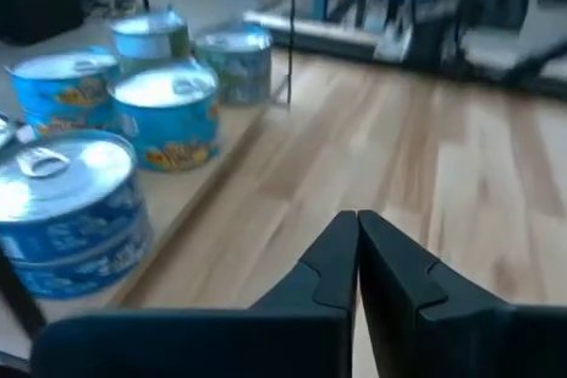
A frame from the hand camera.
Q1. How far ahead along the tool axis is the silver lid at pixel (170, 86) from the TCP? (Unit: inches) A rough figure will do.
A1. 9 inches

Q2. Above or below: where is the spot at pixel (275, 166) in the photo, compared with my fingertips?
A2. above

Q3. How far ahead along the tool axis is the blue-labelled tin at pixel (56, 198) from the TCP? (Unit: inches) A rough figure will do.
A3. 4 inches

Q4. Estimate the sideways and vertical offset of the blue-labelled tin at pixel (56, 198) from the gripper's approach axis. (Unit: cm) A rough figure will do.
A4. 15 centimetres left, then 3 centimetres down

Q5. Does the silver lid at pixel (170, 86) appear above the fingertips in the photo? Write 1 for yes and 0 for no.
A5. 1

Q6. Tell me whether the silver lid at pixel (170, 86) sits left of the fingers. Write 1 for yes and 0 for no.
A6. 1

